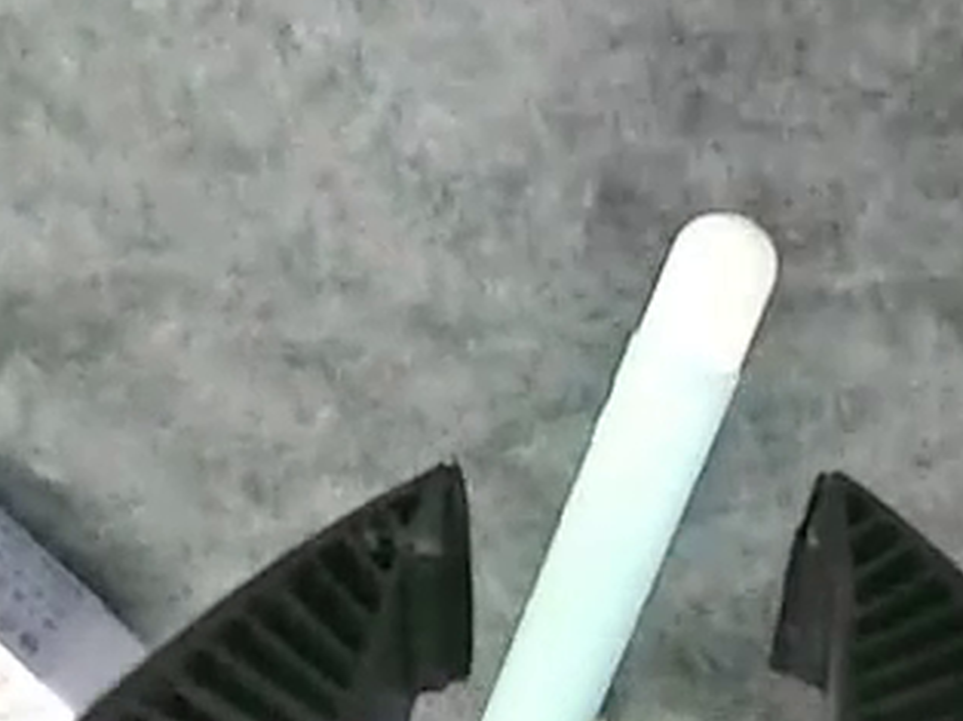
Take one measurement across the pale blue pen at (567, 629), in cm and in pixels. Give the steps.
Real span ≈ 1.2 cm
Edge pixels: (524, 612), (624, 651)
Apparent span = √((624 - 524)² + (651 - 612)²) = 107 px
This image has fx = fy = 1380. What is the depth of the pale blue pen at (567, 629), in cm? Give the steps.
Distance from the camera = focal length · real span / apparent span = 1380 · 1.2 / 107 = 15.5 cm
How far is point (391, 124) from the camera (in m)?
0.148
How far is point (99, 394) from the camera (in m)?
0.157
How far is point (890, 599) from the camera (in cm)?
11.2
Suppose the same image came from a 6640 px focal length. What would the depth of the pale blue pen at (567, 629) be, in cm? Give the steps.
Distance from the camera = focal length · real span / apparent span = 6640 · 1.2 / 107 = 74.5 cm
